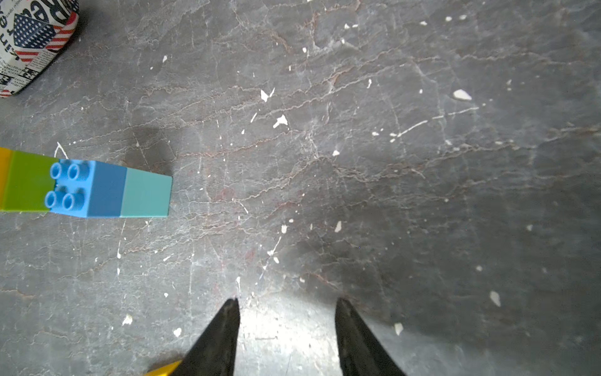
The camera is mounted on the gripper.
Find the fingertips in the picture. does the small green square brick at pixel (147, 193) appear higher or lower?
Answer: In the picture, the small green square brick at pixel (147, 193) appears higher than the fingertips.
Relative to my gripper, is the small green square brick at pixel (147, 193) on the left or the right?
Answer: Left!
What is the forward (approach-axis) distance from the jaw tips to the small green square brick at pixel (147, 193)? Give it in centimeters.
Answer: Something like 7.4 centimetres.
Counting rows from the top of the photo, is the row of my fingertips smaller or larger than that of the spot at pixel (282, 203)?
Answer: The row number is larger for the fingertips.
